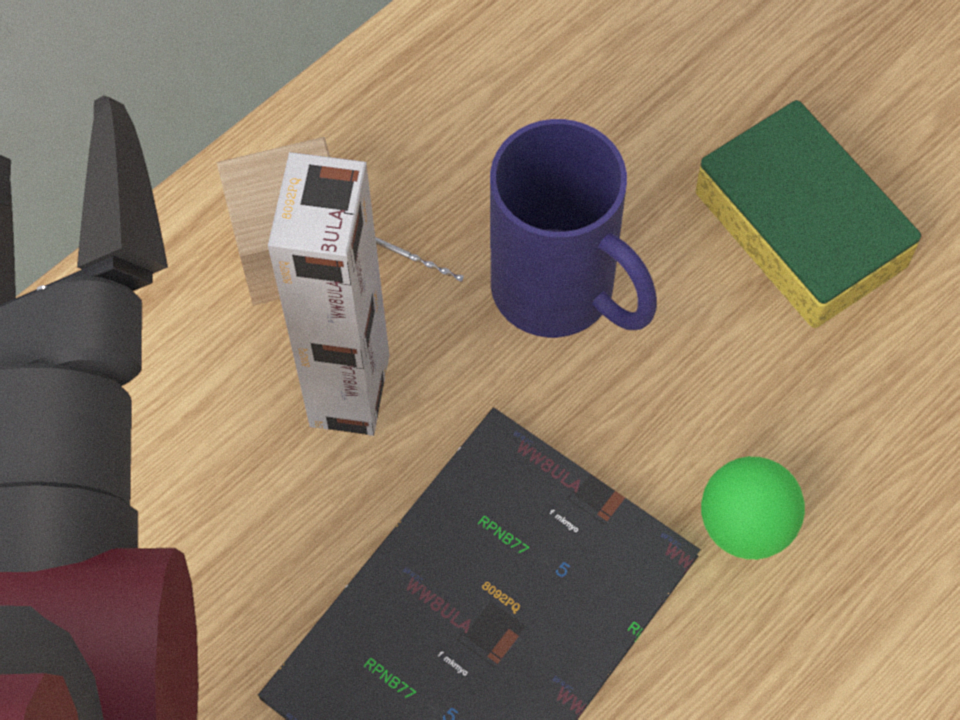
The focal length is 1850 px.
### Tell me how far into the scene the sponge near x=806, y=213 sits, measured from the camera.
approximately 100.8 centimetres

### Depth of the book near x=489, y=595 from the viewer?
approximately 94.3 centimetres

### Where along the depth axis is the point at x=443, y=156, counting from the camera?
approximately 106.7 centimetres

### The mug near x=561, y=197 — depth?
approximately 100.8 centimetres

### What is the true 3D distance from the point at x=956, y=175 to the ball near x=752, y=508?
approximately 26.5 centimetres

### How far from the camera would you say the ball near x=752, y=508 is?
approximately 92.0 centimetres

